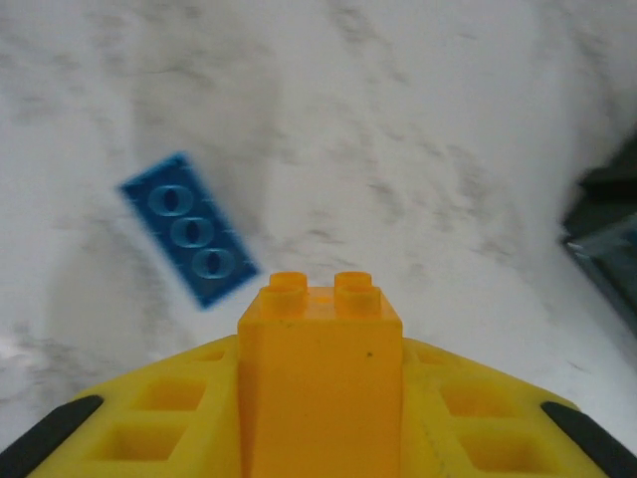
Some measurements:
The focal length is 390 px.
which farther point 586,219 vs point 73,371 = point 586,219
depth at point 470,301 = 23.0 cm
sensor-to-point 601,61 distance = 25.5 cm
point 396,333 or point 312,18 in front = point 396,333
